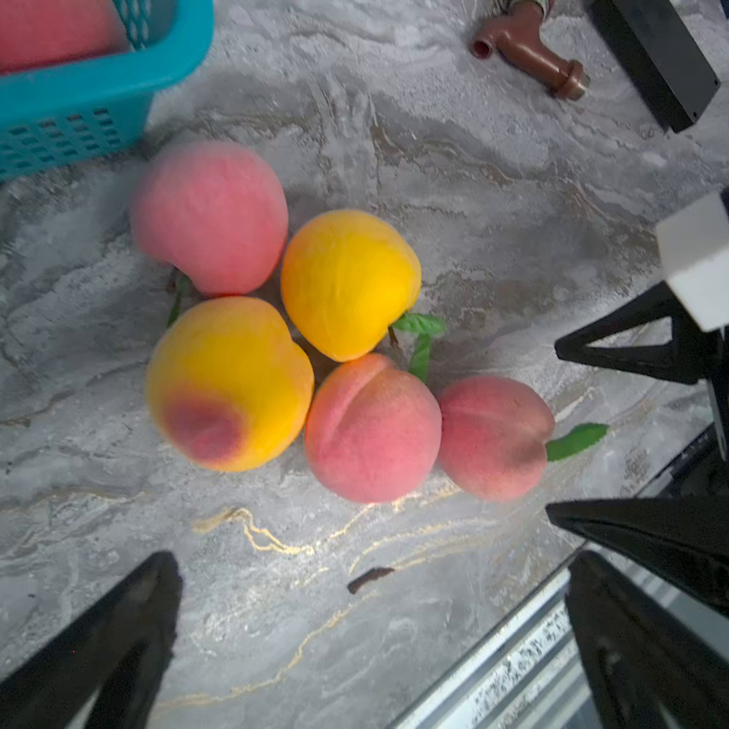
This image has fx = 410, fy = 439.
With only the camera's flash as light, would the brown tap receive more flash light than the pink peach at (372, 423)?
No.
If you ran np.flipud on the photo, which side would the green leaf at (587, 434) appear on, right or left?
Right.
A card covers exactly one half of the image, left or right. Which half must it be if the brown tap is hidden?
Right.
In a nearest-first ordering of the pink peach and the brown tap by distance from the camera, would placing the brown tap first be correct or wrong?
Wrong.
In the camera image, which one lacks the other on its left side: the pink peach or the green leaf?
The pink peach.
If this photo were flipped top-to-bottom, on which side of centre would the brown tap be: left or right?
Right.
